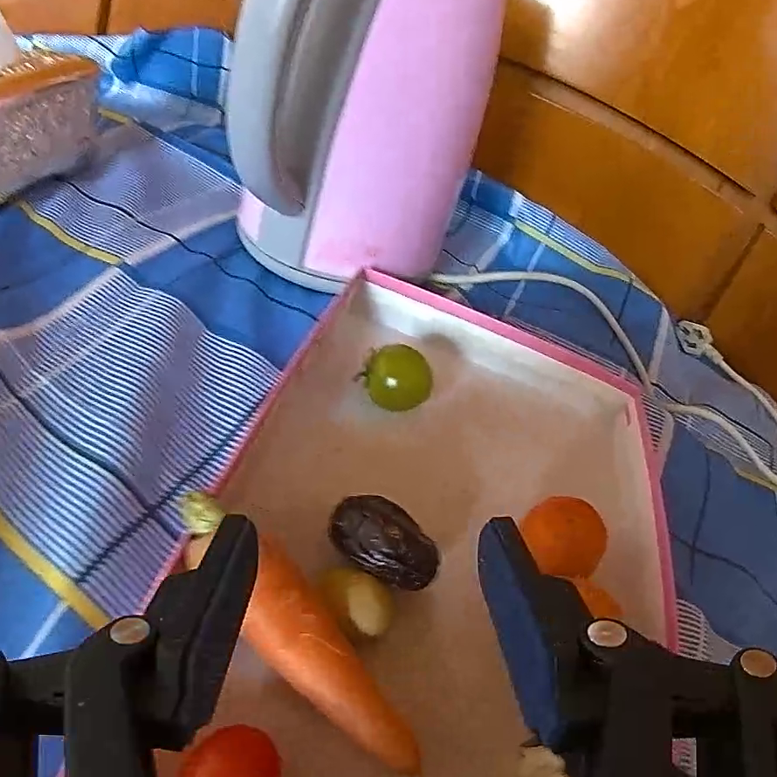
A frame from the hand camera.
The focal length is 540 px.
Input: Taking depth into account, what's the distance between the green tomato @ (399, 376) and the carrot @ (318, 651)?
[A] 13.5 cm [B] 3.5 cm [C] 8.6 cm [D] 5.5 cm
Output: [A] 13.5 cm
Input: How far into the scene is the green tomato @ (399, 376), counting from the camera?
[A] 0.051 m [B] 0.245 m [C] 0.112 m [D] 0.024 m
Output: [B] 0.245 m
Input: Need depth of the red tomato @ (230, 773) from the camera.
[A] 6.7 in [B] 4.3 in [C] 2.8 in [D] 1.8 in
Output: [B] 4.3 in
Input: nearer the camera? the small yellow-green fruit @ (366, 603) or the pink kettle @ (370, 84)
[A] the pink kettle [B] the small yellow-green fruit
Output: [B] the small yellow-green fruit
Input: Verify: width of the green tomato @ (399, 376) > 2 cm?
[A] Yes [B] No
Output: [A] Yes
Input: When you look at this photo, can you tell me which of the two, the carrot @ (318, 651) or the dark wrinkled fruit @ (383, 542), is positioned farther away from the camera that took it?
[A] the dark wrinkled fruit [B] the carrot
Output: [A] the dark wrinkled fruit
